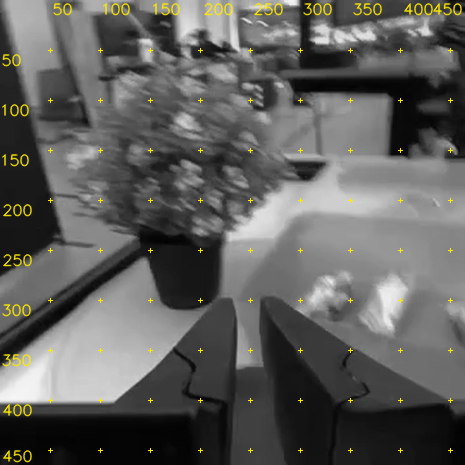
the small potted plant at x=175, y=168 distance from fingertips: 22.9 centimetres
